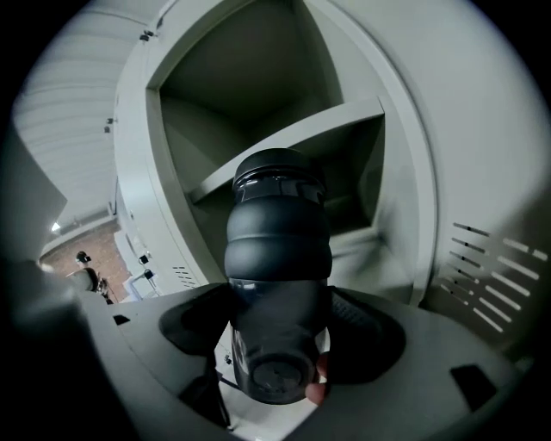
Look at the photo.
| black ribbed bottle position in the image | (276, 276) |
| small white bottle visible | nope |
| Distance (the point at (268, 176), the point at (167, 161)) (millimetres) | 168 |
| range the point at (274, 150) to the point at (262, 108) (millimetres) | 413 |
